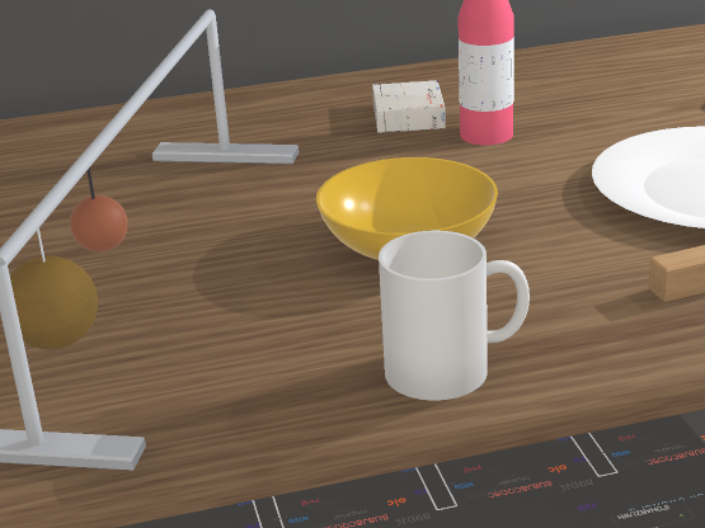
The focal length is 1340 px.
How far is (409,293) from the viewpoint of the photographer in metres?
1.01

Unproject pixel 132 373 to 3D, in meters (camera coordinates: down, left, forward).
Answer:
(0.091, 0.182, 1.111)

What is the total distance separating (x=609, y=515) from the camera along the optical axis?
1.87 meters

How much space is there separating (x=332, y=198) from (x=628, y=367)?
36.0 centimetres

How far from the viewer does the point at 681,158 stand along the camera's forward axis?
1.42m

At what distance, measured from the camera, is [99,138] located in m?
1.12

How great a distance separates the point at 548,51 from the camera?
175.5 cm

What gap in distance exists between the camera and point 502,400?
3.428 feet

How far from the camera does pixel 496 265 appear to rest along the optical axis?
1.05 m

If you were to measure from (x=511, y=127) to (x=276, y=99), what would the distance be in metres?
0.32

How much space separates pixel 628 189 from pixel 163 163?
512mm

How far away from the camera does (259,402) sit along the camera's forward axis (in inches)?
41.79

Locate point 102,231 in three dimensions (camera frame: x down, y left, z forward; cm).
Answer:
(-2.6, 20.5, 110.2)

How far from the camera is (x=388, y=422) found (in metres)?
1.03

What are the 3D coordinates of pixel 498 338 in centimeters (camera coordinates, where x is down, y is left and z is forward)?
(6.0, -11.8, 107.8)
